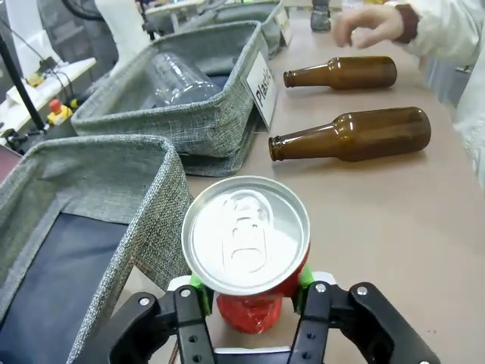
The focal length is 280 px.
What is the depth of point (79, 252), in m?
0.248
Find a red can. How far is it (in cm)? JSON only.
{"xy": [246, 227], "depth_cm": 12.1}
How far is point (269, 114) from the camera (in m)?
0.373
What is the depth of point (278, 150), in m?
0.281
